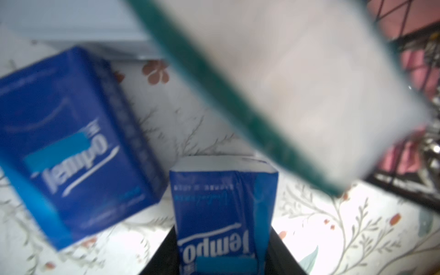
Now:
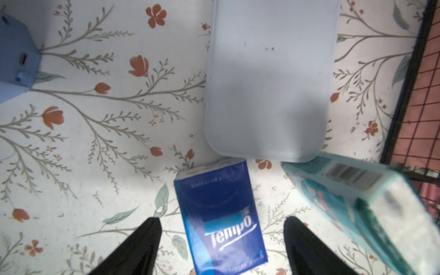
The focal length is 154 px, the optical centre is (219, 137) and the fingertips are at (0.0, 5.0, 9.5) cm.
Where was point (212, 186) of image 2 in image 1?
[21, 94]
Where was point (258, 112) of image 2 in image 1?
out of view
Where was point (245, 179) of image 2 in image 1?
[79, 76]
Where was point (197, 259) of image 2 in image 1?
[36, 213]
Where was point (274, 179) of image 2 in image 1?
[176, 98]
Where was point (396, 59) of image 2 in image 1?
out of view
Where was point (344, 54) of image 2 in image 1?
out of view
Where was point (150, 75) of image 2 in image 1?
out of view
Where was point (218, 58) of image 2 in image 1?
out of view
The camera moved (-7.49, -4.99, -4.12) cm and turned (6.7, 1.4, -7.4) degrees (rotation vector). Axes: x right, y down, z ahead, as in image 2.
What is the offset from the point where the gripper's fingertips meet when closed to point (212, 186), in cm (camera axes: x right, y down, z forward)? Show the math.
In image 1: (21, 94)
Lens distortion: small
With the camera's turn undone = (21, 94) rotated by (-6.7, -1.4, 7.4) degrees = (24, 87)
Disparity in x = 24 − 212 = -188 px
Pixels from centre = 24 − 219 = -195 px
Depth = (focal length × move right − pixels from centre × move ahead) ÷ disparity = (154 × (-7.49) − (-195) × (-4.12)) ÷ (-188) = (-1153.46 − 803.4) ÷ (-188) = -1956.86 ÷ (-188) = 10.4 cm
Right of the camera ≈ -0.4 cm
Down from the camera ≈ 3.1 cm
From the fingertips = (right, down, depth) − fingertips = (-0.4, 3.1, 10.4) − (0.0, 5.0, 9.5) = (-0.4, -1.9, 0.9) cm
Would the fingertips close on that exact spot? no
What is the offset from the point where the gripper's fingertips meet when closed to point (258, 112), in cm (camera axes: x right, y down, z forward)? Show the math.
In image 1: out of view, so can't triangulate
Estimated depth ≈ 10.4 cm
Right of the camera ≈ 2.7 cm
Down from the camera ≈ -1.5 cm
From the fingertips = (right, down, depth) − fingertips = (2.7, -1.5, 10.4) − (0.0, 5.0, 9.5) = (2.7, -6.5, 0.9) cm
Would the fingertips close on that exact spot? no
